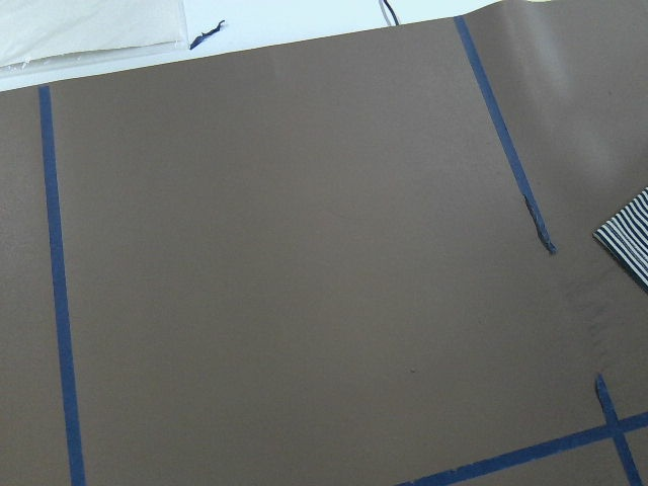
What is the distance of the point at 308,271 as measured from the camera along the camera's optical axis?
0.393m

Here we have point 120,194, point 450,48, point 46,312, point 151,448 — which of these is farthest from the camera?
point 450,48

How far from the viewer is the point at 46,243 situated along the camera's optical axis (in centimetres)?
38.8

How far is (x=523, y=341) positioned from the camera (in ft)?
1.264

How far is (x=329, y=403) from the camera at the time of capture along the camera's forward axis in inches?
14.34

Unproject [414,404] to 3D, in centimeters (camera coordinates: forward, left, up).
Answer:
(36.7, -7.0, -12.4)

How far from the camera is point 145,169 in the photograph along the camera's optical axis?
0.411 m

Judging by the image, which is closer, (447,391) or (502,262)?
(447,391)

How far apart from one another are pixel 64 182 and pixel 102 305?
115mm

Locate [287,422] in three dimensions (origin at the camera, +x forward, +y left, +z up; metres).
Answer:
(0.359, 0.028, -0.135)

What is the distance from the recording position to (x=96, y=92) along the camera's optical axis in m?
0.430

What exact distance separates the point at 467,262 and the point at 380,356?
11.0 centimetres

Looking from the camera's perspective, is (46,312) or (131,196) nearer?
(46,312)

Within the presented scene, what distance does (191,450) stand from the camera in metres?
0.350

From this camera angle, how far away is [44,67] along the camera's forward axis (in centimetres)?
54.9

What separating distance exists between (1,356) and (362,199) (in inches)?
12.36

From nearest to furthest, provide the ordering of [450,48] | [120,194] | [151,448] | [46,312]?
[151,448] < [46,312] < [120,194] < [450,48]

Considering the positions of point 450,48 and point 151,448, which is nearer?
point 151,448

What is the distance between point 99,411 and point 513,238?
0.364 m

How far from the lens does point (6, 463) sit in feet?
1.118

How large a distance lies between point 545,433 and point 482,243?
0.519ft

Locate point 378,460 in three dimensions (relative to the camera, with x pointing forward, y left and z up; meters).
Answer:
(0.354, -0.040, -0.161)

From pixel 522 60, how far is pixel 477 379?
0.312 meters
